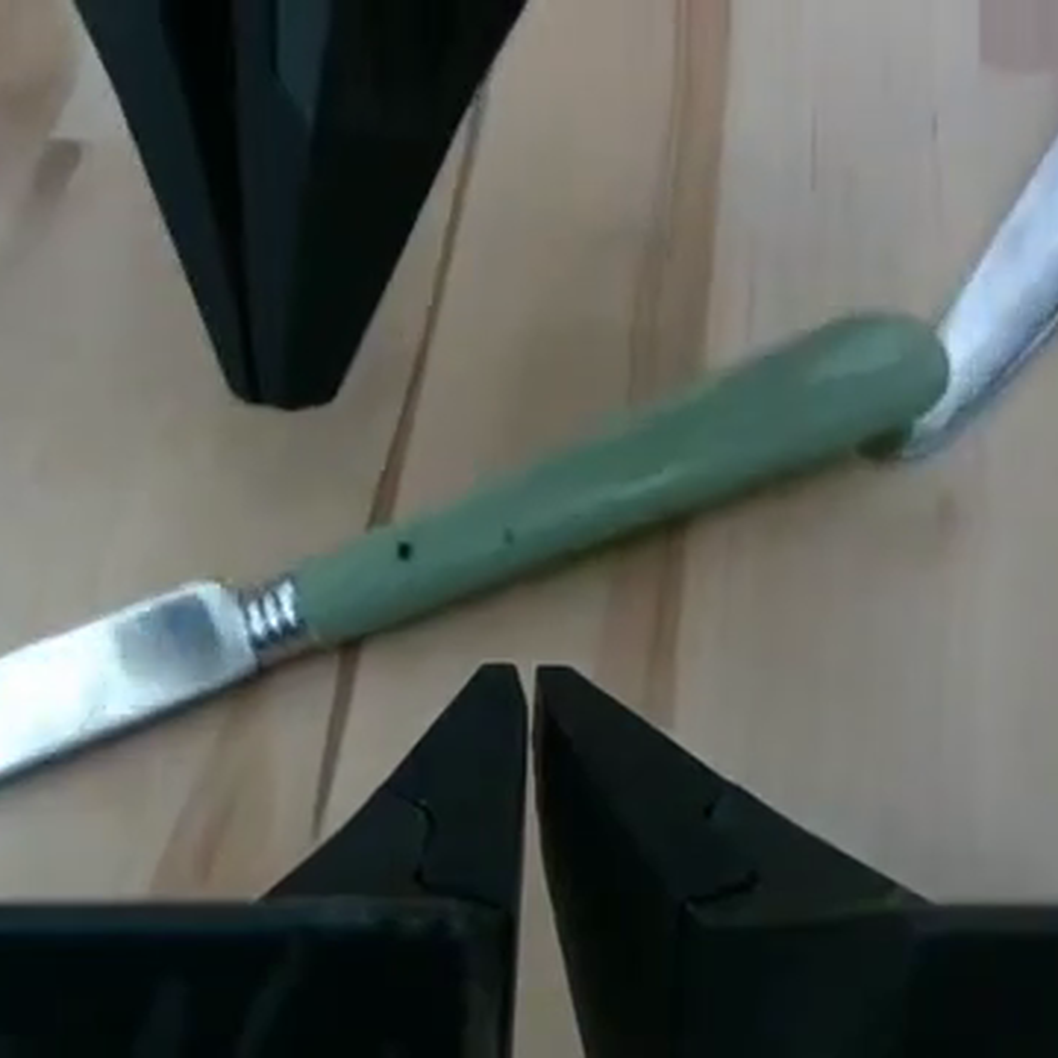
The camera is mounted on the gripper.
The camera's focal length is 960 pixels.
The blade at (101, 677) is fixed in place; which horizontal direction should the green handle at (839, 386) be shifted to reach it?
left
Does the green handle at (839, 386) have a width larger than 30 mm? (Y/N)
N
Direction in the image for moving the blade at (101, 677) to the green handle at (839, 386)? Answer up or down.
up
